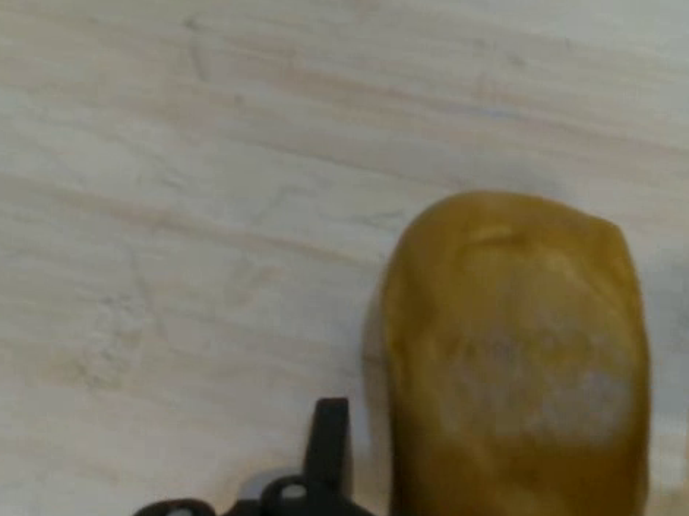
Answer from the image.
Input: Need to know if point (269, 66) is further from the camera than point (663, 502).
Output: Yes.
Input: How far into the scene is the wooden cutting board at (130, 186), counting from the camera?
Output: Approximately 24.6 centimetres.
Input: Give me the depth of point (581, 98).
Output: Approximately 23.9 centimetres.
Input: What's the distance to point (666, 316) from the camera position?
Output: Approximately 22.3 centimetres.
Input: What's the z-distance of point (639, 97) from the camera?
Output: Approximately 23.8 centimetres.
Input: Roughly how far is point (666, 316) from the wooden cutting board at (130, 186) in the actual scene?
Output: Approximately 14.6 centimetres.
